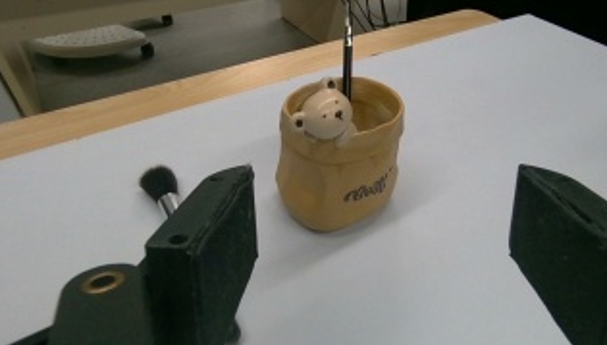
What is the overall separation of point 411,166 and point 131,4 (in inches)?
49.93

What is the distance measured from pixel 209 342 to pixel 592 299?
0.07 meters

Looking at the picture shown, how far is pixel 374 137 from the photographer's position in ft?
0.80

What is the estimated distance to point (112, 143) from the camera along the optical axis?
36.5 centimetres

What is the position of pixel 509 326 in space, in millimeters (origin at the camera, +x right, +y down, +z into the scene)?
(116, 87, 226)

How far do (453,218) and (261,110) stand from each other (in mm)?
203

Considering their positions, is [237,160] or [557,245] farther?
[237,160]

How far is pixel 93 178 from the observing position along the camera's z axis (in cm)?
33.3

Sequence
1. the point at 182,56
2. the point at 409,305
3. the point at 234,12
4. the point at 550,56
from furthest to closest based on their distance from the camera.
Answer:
the point at 234,12 > the point at 182,56 > the point at 550,56 > the point at 409,305

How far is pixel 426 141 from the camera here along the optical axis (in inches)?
14.05

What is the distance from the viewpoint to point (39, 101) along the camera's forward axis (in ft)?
5.15

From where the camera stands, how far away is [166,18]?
6.845 ft

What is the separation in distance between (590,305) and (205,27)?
220.0 centimetres

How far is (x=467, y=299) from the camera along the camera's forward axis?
9.45 inches

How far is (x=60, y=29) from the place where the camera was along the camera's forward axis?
1.28 meters

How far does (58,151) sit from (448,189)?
1.032 feet

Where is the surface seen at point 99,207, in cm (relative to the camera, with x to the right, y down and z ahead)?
(-14.4, 2.4, 31.0)

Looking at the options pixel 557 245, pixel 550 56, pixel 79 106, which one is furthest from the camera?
pixel 550 56

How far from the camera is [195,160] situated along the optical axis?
345 mm

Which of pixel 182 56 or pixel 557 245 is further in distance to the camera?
pixel 182 56

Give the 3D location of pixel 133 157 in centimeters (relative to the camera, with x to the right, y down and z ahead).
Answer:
(-13.6, -1.3, 35.1)

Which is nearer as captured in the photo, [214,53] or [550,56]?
[550,56]

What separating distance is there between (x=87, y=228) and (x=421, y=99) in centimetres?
30.7
